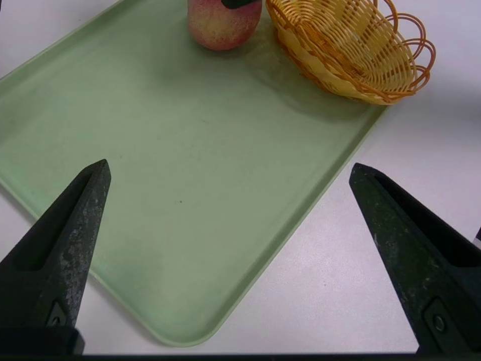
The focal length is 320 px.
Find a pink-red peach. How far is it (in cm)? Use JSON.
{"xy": [222, 25], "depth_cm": 28.3}
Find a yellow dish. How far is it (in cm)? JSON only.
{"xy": [349, 49], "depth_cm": 33.5}
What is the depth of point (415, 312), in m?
0.09
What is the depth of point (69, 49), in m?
0.30
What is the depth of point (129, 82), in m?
0.30
